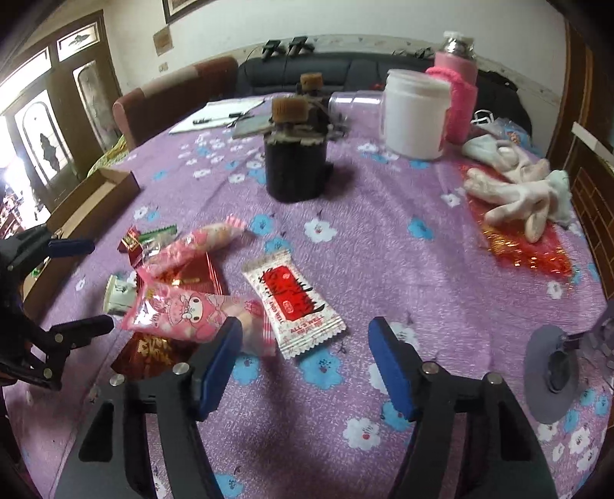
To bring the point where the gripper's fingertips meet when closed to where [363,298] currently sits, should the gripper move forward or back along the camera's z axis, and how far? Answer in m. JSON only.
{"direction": "forward", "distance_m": 0.021}

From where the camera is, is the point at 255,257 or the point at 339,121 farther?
the point at 339,121

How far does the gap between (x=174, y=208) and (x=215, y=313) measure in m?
0.171

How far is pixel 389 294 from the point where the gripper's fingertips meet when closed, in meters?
0.060

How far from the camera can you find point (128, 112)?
33.08 inches

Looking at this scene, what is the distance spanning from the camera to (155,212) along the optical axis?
23.7cm

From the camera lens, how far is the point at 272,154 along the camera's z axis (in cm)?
18.7

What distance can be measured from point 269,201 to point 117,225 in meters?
0.217

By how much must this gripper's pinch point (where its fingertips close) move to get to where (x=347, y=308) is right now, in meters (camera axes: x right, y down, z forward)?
(0.026, -0.005, 0.018)

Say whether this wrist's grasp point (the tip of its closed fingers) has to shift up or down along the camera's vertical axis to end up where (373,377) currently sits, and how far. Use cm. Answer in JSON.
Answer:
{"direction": "down", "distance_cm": 3.1}

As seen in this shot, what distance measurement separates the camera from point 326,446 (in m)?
0.095

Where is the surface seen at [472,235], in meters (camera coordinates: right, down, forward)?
(0.141, -0.019, 0.163)

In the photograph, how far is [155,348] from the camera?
113 millimetres

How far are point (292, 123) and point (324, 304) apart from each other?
6.22 inches

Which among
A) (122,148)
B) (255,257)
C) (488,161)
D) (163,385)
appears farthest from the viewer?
(122,148)

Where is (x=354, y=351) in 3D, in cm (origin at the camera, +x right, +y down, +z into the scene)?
(2.9, 5.5, 12.9)

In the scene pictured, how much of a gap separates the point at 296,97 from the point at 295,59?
1.385 meters

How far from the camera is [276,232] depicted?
0.193 m

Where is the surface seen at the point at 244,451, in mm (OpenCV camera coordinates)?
(-34, 107, 95)

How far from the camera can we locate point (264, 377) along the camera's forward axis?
0.406 feet

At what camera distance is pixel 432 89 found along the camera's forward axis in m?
0.180

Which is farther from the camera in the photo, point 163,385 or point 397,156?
point 397,156

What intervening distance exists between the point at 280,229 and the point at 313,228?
1.08 inches

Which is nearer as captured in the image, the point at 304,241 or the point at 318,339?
the point at 318,339

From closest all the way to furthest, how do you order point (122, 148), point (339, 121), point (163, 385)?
point (163, 385), point (339, 121), point (122, 148)

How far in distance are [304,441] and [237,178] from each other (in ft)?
0.829

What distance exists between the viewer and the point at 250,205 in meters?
0.216
